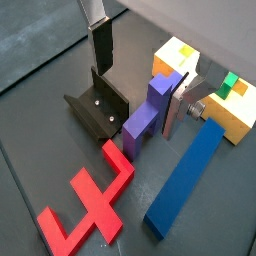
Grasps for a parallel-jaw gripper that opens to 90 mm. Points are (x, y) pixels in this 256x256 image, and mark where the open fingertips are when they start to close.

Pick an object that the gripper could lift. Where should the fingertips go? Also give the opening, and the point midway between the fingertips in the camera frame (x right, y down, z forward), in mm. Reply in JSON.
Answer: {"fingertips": [[172, 161], [198, 189]], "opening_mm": 59, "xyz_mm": [114, 67, 294]}

